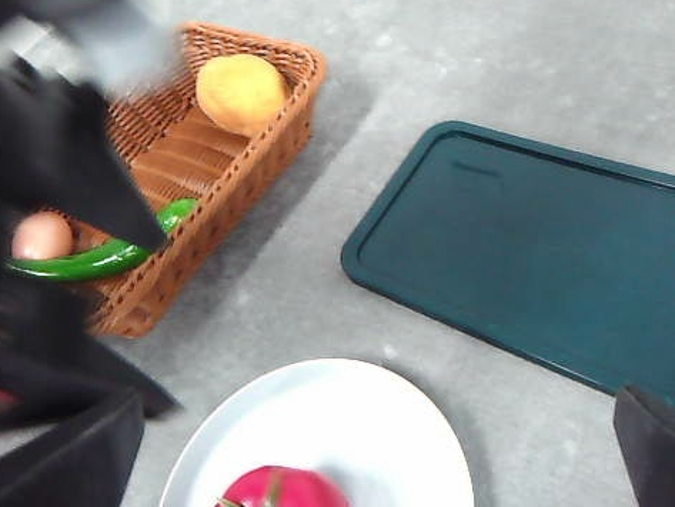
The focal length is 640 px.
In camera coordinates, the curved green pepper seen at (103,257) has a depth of 49.3 centimetres.
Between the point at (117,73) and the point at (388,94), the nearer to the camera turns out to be the point at (117,73).
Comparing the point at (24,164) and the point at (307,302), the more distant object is the point at (307,302).
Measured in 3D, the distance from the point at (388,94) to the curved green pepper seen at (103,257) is 27.1 centimetres.
